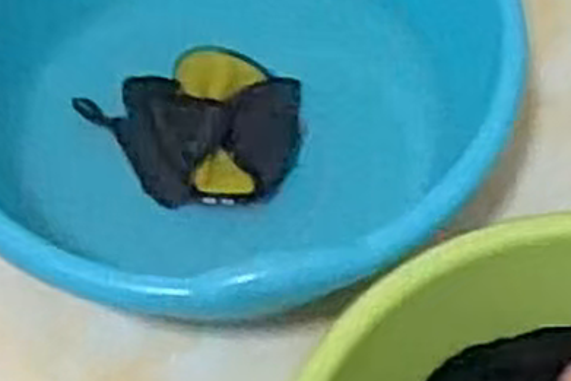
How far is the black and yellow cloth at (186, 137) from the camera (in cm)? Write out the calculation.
Opposite edges: (72, 106), (301, 106)
True size ~ 19.5 cm
Size in the image = 301 - 72 = 229 px
Focal length ~ 1160 px
Depth = focal length * true size / size in the image = 1160 * 19.5 / 229 = 98.8 cm
